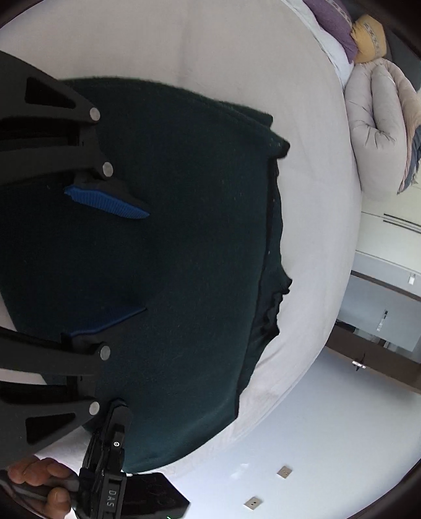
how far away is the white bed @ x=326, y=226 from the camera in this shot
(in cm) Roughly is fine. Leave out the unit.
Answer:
40
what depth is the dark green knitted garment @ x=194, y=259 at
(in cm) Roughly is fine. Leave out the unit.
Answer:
13
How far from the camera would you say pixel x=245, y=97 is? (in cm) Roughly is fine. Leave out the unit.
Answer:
15
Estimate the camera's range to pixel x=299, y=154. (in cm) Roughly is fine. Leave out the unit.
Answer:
24
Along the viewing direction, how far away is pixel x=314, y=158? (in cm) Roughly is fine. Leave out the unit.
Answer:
28
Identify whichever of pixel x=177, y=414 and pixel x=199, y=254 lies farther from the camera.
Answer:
pixel x=177, y=414
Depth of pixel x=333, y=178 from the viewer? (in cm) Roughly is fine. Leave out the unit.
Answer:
39
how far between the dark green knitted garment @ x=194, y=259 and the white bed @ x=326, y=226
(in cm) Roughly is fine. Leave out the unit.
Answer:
40
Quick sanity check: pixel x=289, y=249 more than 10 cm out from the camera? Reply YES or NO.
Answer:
YES
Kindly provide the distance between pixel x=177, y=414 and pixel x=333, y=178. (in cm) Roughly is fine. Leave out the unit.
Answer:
53
